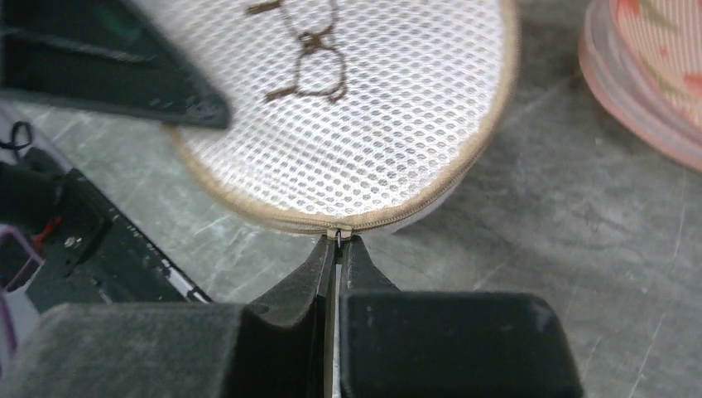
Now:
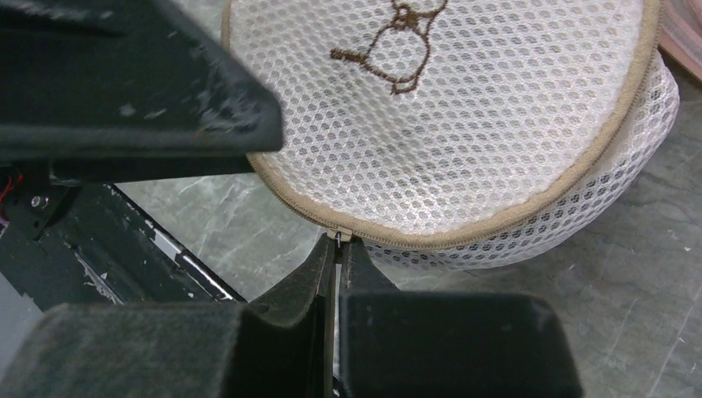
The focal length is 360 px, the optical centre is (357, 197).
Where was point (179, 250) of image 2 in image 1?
[190, 288]
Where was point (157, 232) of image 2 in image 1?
[172, 271]
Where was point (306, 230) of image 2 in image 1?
hidden
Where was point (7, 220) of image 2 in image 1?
[43, 258]
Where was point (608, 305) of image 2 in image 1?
[574, 343]
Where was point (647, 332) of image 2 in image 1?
[611, 369]
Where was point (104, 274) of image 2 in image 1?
hidden
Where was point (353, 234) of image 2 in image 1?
moved
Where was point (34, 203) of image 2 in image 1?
[67, 243]
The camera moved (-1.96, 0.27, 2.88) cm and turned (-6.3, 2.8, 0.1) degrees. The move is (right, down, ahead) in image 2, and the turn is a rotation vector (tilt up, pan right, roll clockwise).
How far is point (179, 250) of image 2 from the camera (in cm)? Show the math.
Match in image 1: (190, 288)
Lens distortion: small
Corrected for the turn = (190, 288) rotated by (6.3, -2.8, -0.1) degrees = (172, 249)
Shift in x = 172 - 179 = -7 px, too small to triangulate
Estimated depth ≈ 28.2 cm
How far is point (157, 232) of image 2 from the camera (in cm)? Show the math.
Match in image 1: (172, 271)
Lens distortion: small
Corrected for the turn = (172, 271) rotated by (6.3, -2.8, -0.1) degrees = (153, 232)
Shift in x = 153 - 157 = -4 px, too small to triangulate
Estimated depth ≈ 29.2 cm
